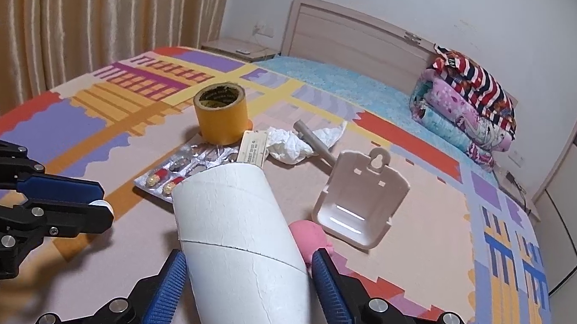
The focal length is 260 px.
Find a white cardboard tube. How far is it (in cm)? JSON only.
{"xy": [245, 272], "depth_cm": 10.4}
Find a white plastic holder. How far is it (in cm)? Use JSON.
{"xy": [360, 204], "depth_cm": 17.9}
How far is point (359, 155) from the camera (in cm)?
16.6
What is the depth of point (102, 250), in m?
0.15
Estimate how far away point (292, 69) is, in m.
1.43
